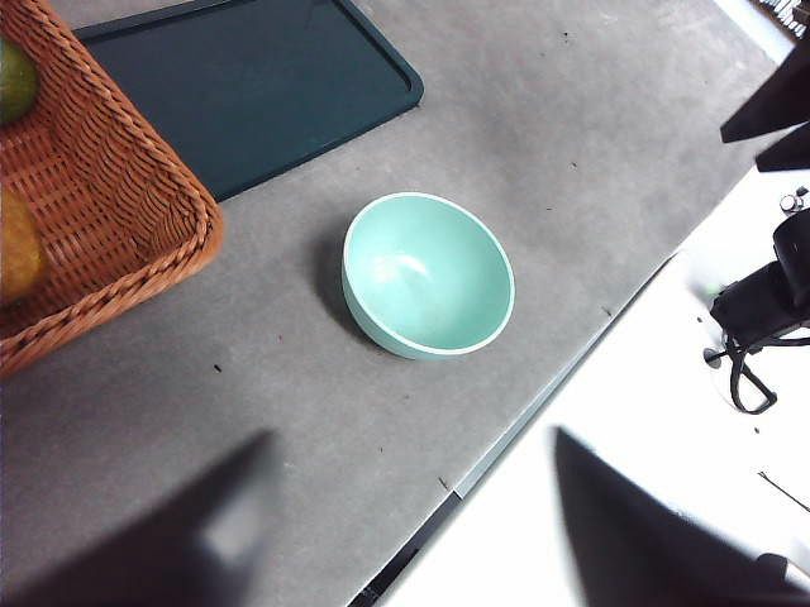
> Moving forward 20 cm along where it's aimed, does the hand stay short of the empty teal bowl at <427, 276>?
Yes.
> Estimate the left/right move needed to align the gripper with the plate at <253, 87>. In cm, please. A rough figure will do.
Left by 13 cm.
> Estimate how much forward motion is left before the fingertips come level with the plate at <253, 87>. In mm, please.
376 mm.
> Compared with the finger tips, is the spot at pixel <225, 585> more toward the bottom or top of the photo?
Bottom.
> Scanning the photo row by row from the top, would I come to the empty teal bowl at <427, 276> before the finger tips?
Yes.
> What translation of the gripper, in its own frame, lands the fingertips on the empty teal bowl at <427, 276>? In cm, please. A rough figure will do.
Right by 1 cm, down by 6 cm, forward by 31 cm.
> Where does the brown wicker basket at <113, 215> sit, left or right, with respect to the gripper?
Left.
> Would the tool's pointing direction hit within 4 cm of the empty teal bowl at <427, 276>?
No.
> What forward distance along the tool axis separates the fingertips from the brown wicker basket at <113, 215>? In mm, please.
247 mm.
